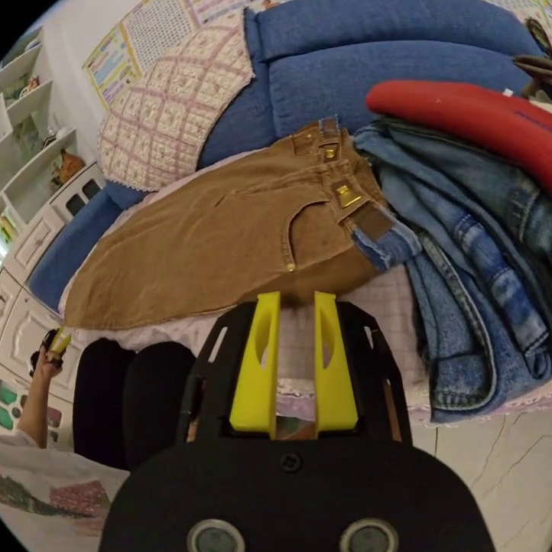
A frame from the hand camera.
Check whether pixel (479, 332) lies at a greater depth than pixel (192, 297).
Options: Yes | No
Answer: No
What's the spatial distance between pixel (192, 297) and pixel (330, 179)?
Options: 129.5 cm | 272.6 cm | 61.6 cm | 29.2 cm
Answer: 61.6 cm
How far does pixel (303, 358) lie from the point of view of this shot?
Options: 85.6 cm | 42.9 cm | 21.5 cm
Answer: 42.9 cm
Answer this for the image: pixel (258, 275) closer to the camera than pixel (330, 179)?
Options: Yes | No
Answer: Yes
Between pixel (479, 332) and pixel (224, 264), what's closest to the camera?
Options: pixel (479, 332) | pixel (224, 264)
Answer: pixel (479, 332)
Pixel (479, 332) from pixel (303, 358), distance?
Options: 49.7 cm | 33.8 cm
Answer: 33.8 cm
